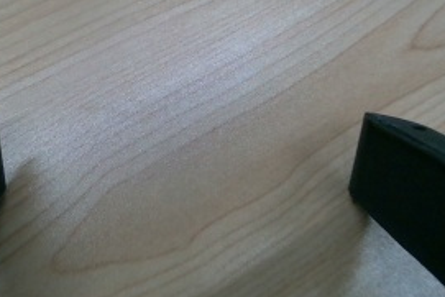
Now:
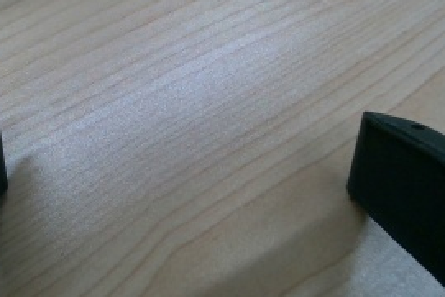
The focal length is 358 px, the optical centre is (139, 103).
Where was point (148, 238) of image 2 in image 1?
[89, 177]
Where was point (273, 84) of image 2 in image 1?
[215, 43]
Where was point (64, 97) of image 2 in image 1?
[20, 56]
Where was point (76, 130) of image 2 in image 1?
[29, 84]
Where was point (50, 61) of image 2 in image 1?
[9, 24]
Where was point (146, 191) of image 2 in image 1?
[90, 136]
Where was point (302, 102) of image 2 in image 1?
[242, 59]
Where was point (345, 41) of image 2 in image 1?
[287, 5]
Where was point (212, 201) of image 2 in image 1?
[150, 145]
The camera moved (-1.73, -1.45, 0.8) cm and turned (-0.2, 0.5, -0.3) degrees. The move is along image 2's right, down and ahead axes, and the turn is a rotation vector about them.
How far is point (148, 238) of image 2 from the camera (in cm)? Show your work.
In image 1: (89, 177)
Lens distortion: small
Without the rotation = (89, 177) rotated by (0.2, -0.5, 0.3) degrees = (85, 176)
Parallax in x = 85 - 148 = -63 px
Pixels from centre = 85 - 139 = -54 px
Depth = (focal length × move right - pixels from centre × move ahead) / parallax = (358 × (-1.73) - (-54) × 0.8) / (-63) = (-619.34 - (-43.2)) / (-63) = -576.14 / (-63) = 9.1 cm
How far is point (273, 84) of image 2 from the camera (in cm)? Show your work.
In image 1: (215, 43)
Lens distortion: small
Without the rotation = (215, 43) rotated by (0.2, -0.5, 0.3) degrees = (212, 42)
Parallax in x = 212 - 273 = -61 px
Pixels from centre = 212 - 139 = 73 px
Depth = (focal length × move right - pixels from centre × move ahead) / parallax = (358 × (-1.73) - 73 × 0.8) / (-61) = (-619.34 - 58.4) / (-61) = -677.74 / (-61) = 11.1 cm
